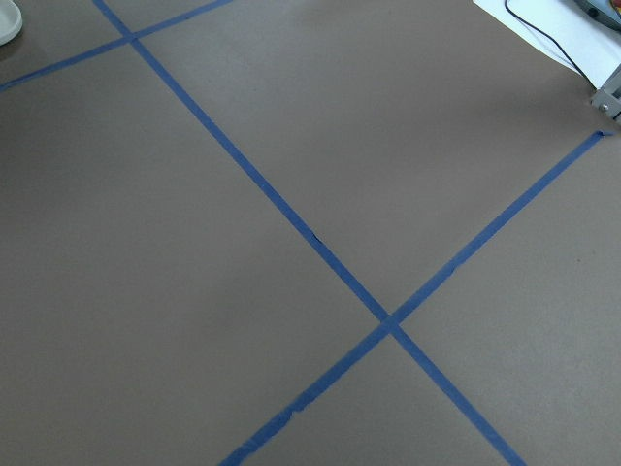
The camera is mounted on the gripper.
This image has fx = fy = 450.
Which one is closer to the lens, the point at [305, 31] or the point at [28, 148], in this image? Reply in plain English.
=> Looks like the point at [28, 148].
Which one is closer to the lens, the point at [99, 27] or the point at [358, 318], in this image? Reply in plain English.
=> Looks like the point at [358, 318].
Which one is closer to the lens, the point at [10, 300] or the point at [358, 158], in this image? Reply in plain English.
=> Looks like the point at [10, 300].
Say the depth of the point at [399, 104]. Reply in plain English.
=> The point at [399, 104] sits about 48.2 cm away.
The point at [358, 158] to the point at [10, 300], how far? Reply in plain English.
=> ~31.6 cm
